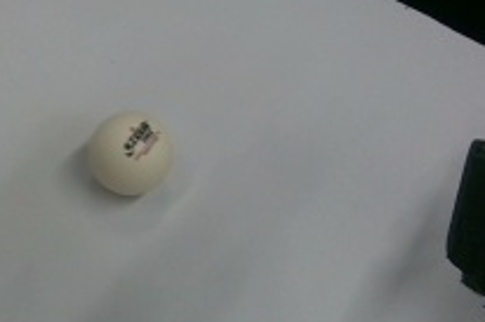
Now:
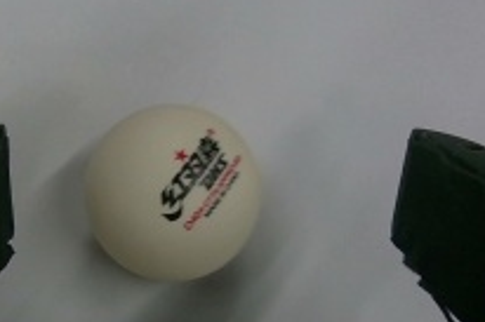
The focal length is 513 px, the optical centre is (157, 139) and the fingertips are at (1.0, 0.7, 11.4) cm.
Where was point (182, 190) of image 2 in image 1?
[133, 143]
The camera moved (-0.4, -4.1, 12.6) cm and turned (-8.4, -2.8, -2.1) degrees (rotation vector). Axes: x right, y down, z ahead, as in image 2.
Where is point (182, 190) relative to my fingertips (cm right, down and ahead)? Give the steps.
In image 1: (133, 143)
Lens distortion: small
Without the rotation = (133, 143) rotated by (8.4, 2.8, 2.1) degrees = (159, 67)
Parallax in y = 67 − 190 = -123 px
Pixels from centre = 67 − 139 = -72 px
Depth = (focal length × move down − pixels from centre × move ahead) / parallax = (513 × (-4.1) − (-72) × 12.6) / (-123) = (-2103.3 − (-907.2)) / (-123) = -1196.1 / (-123) = 9.7 cm
Right of the camera = (x − centre x) × depth / focal length = (182 − 157) × 9.7 / 513 = 0.5 cm
Down from the camera = (y − centre y) × depth / focal length = (190 − 139) × 9.7 / 513 = 1.0 cm
From the fingertips = (right, down, depth) − fingertips = (0.5, 1.0, 9.7) − (1.0, 0.7, 11.4) = (-0.5, 0.3, -1.7) cm
Would the fingertips close on that exact spot? yes
